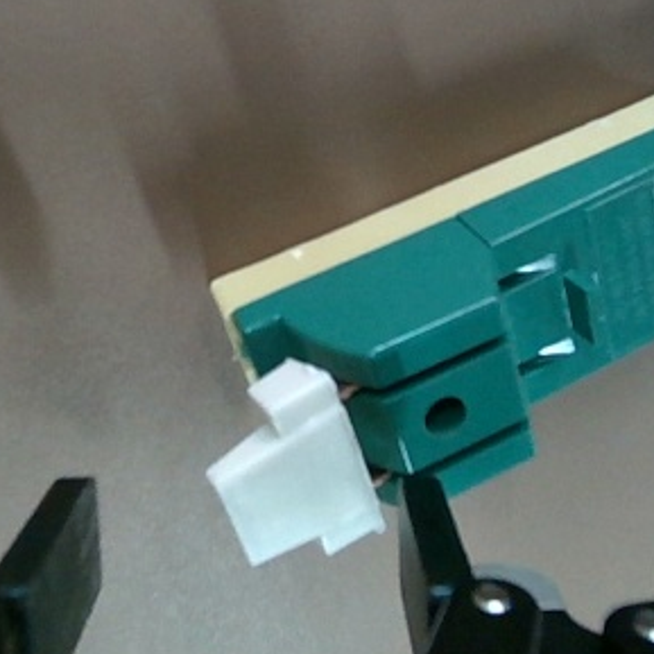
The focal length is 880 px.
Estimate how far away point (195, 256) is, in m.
0.186
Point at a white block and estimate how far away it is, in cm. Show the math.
Position in the image: (299, 467)
Edge pixels: (253, 385), (313, 539)
Span in the image = √((313 - 253)² + (539 - 385)²) = 165 px
Real span ≈ 3.1 cm
Distance from the camera = focal length × real span / span in the image = 880 × 3.1 / 165 = 16.5 cm
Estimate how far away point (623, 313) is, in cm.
19.0
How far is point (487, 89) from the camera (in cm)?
19.3
